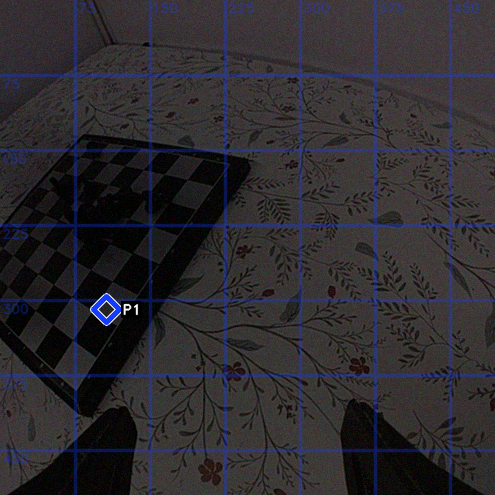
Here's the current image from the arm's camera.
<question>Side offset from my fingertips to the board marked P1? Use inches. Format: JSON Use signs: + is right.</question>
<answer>{"right_in": -4.2}</answer>
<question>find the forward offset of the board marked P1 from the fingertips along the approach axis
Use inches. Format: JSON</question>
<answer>{"value_in": 6.8}</answer>
